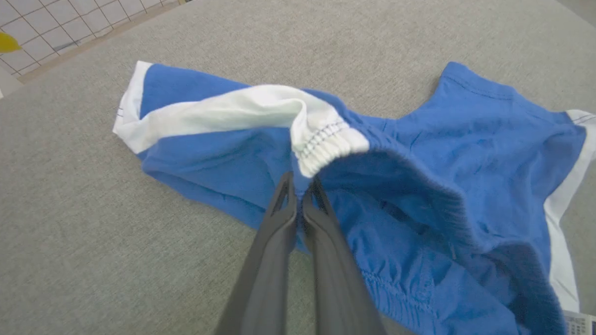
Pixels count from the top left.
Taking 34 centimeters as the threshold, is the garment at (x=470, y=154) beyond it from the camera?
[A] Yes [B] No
B

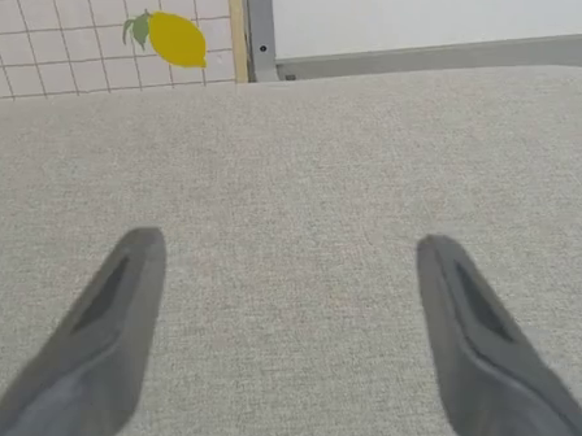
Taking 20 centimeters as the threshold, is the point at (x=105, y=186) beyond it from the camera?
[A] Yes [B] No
A

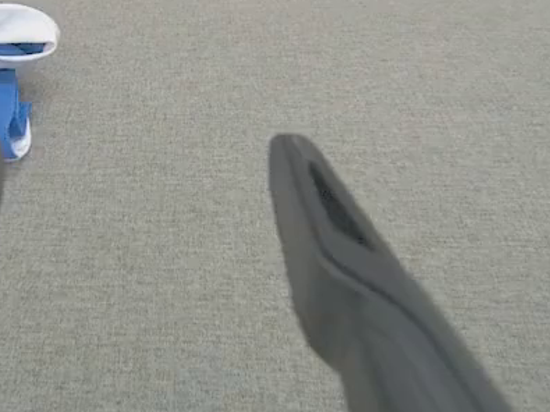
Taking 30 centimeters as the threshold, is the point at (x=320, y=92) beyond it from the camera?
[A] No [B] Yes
B

